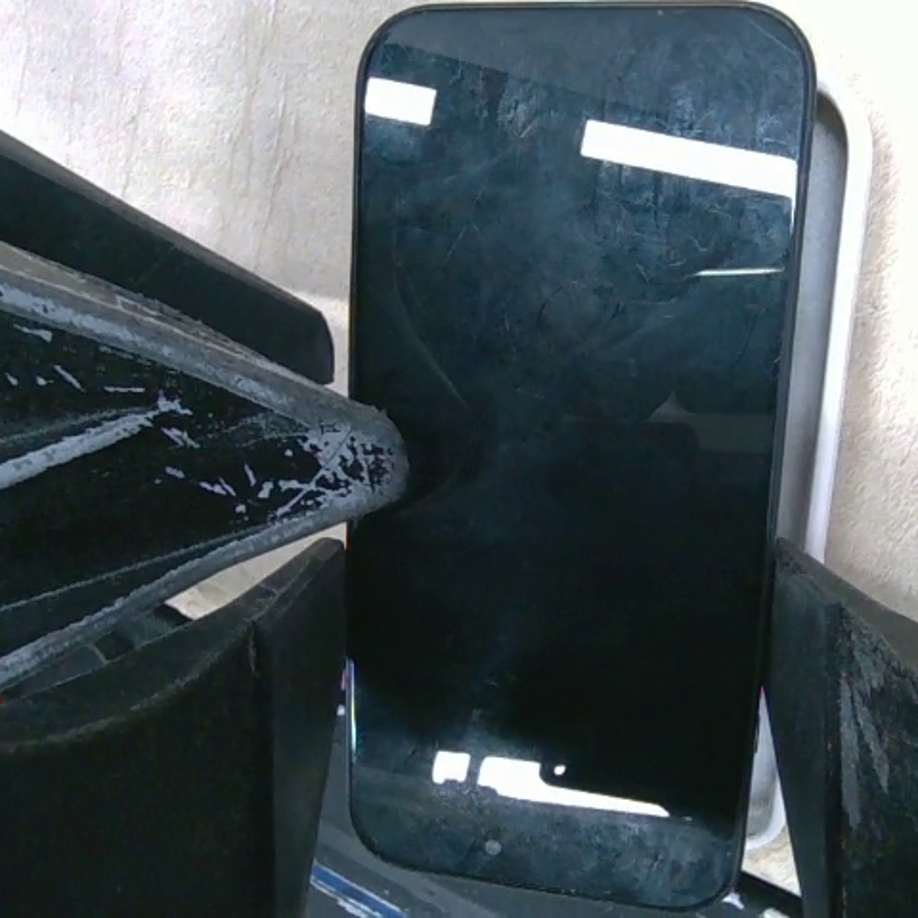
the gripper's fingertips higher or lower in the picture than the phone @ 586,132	lower
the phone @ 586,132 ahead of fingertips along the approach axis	3.5 cm
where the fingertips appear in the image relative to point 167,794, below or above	above
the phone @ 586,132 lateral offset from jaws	0.5 cm right
